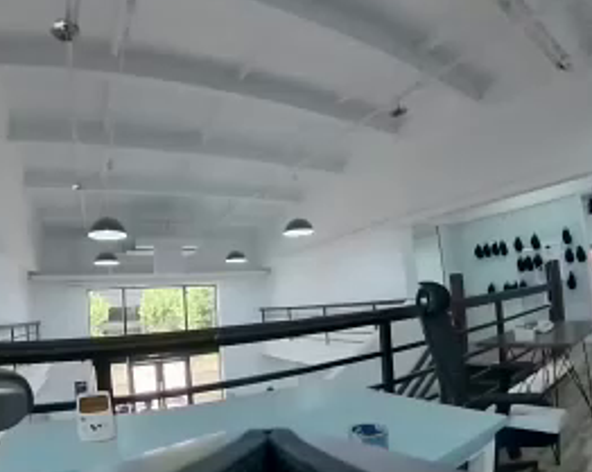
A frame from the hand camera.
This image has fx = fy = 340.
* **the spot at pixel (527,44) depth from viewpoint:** 3.26 m.
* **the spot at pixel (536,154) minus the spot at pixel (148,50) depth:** 0.61 m.
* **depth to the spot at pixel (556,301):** 3.41 m.
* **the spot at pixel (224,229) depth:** 6.13 m.
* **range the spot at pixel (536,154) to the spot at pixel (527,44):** 1.32 m.
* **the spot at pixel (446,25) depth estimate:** 3.12 m.
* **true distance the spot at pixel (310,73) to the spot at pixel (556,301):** 3.92 m.
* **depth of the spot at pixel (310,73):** 3.96 m.
